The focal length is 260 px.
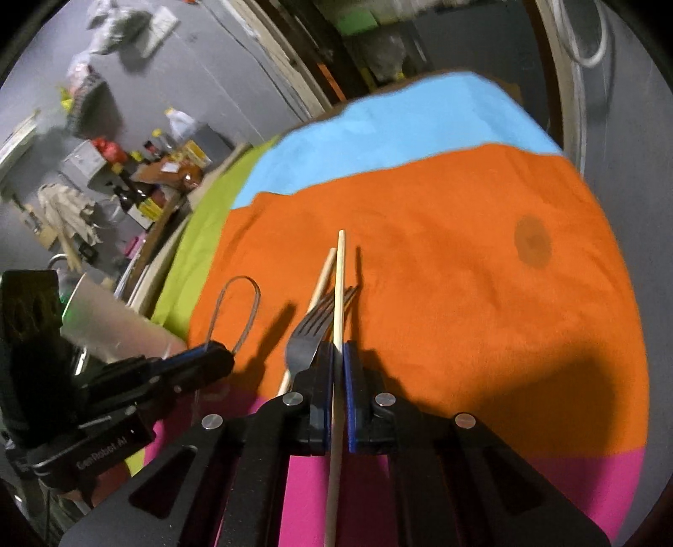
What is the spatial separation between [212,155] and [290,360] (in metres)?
0.706

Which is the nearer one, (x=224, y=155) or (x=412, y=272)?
(x=412, y=272)

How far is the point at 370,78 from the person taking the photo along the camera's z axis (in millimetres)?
1230

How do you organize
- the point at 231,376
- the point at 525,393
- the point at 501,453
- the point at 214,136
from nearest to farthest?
the point at 501,453 < the point at 525,393 < the point at 231,376 < the point at 214,136

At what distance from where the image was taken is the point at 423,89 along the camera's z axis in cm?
24.2

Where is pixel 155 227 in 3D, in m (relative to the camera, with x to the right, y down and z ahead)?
(-0.387, -0.115, 0.455)

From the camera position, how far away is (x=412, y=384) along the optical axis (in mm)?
109

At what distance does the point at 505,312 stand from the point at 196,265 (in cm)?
32.3

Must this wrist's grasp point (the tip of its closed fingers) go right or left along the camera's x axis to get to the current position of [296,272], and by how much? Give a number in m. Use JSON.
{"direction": "left", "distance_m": 0.029}

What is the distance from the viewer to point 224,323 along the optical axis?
20.7 centimetres

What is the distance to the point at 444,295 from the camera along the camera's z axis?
126 mm

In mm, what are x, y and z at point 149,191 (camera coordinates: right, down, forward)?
(-593, -287, 638)

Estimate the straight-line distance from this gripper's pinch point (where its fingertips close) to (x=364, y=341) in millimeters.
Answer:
17

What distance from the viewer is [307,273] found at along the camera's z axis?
0.618ft

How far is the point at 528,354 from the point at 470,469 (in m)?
0.066

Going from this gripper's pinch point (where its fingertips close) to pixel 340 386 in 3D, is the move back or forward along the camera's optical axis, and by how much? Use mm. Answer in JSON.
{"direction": "back", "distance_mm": 24}

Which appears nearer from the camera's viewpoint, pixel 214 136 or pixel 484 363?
pixel 484 363

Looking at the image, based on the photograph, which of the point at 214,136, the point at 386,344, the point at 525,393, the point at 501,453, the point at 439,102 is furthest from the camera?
the point at 214,136

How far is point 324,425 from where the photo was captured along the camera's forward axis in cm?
7.2

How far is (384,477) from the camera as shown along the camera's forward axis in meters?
0.088

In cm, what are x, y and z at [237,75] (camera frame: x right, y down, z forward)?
(-25.5, -54.2, 48.7)

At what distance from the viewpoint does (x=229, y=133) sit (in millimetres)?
647

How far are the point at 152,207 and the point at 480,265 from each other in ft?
2.892

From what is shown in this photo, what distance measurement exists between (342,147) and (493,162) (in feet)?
0.544

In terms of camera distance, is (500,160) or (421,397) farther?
(500,160)

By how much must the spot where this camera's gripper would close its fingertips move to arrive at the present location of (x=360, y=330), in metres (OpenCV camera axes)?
(0.013, -0.009, 0.011)

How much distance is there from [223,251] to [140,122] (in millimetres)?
837
